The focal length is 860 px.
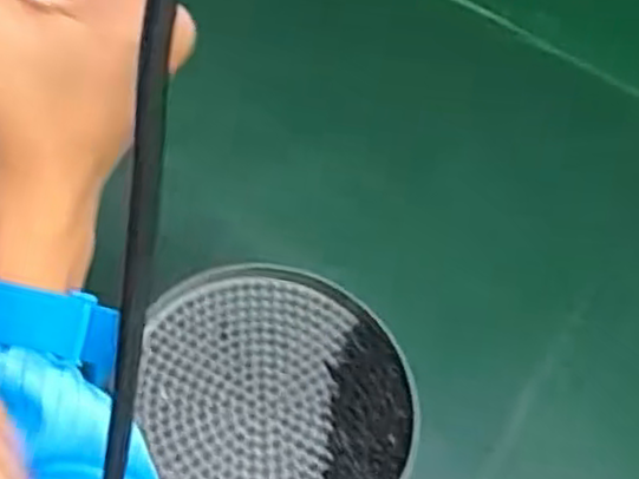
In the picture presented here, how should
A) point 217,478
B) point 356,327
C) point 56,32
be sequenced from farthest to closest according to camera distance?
point 356,327
point 217,478
point 56,32

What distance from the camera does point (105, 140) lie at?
247mm

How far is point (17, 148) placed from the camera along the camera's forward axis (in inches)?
9.51

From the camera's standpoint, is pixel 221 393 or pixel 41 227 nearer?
pixel 41 227

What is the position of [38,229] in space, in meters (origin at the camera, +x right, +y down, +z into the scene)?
(-0.085, -0.003, 0.251)

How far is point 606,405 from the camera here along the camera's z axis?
374mm

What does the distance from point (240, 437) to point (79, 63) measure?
160 millimetres

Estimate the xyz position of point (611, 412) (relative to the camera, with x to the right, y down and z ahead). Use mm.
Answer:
(116, 70, 374)

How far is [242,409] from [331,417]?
1.34 inches

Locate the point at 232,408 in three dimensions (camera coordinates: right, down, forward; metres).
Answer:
(-0.034, 0.066, 0.334)

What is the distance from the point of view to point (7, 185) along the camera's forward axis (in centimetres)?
24.4

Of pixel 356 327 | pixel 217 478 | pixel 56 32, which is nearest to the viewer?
pixel 56 32

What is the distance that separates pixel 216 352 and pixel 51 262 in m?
0.100

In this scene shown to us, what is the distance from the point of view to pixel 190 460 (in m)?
0.321

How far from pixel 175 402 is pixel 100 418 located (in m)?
0.093

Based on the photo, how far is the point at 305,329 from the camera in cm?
35.1

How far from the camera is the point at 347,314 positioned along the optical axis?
0.355 meters

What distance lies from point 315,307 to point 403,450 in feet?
0.214

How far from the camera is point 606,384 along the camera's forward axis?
1.242ft

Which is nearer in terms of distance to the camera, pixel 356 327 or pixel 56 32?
pixel 56 32

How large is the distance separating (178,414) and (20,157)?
13.0 centimetres

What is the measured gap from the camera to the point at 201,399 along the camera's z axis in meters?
0.333
